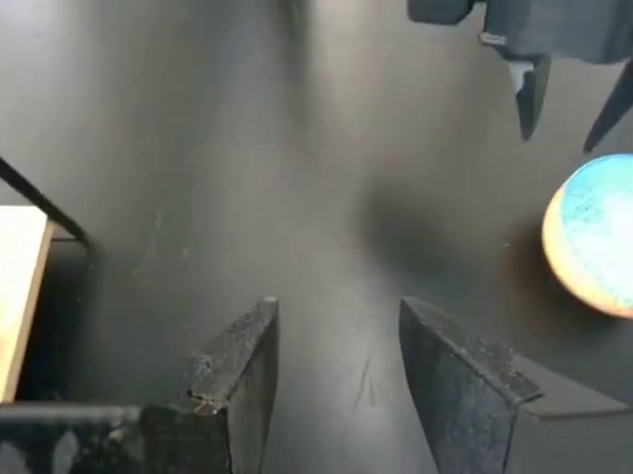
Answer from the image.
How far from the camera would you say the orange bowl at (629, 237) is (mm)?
335
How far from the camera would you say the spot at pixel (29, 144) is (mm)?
363
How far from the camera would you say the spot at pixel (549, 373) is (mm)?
69
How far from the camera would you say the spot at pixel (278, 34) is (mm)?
423
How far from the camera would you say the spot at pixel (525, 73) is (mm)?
245
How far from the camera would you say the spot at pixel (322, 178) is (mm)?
365
